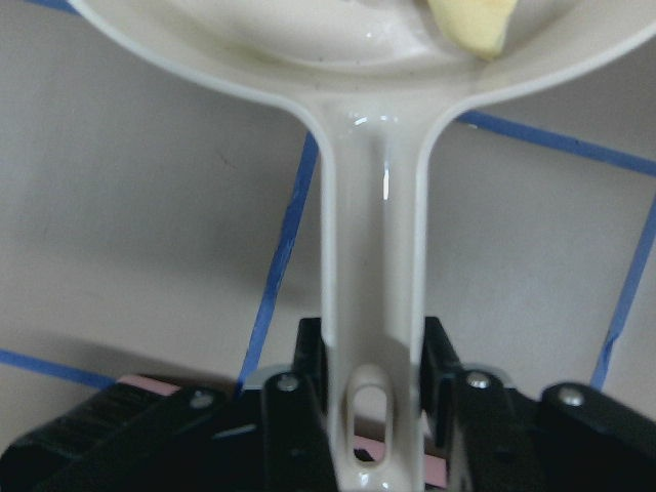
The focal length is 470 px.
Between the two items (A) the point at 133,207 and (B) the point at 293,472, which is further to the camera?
(A) the point at 133,207

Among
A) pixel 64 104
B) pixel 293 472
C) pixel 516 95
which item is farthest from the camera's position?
pixel 64 104

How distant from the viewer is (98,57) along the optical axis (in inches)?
12.70

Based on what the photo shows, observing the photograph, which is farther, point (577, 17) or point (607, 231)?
point (607, 231)

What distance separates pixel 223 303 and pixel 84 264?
99mm

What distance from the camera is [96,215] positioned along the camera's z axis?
325 mm

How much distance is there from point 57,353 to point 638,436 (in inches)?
13.63

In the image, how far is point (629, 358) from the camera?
0.329 m

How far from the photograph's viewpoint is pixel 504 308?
1.076 ft

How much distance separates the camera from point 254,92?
14.2 cm

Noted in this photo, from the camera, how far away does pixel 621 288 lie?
0.328 metres

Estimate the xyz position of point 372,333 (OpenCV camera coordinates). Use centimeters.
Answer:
(1.3, 2.8, 14.9)

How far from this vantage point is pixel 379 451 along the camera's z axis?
167 millimetres

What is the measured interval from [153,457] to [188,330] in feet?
0.824

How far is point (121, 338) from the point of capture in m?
0.327

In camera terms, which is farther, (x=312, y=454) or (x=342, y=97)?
(x=342, y=97)

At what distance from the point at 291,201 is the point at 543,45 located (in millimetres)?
198

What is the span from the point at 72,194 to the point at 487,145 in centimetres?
28.7

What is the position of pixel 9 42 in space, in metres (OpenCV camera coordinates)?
(-0.221, -0.139, 0.323)

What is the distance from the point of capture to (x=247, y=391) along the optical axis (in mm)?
106

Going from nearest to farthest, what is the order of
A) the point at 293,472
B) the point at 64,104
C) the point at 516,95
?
the point at 293,472, the point at 516,95, the point at 64,104

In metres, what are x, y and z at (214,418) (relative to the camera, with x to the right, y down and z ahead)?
(-0.024, 0.036, 0.098)

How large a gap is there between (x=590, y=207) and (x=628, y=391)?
0.131 m
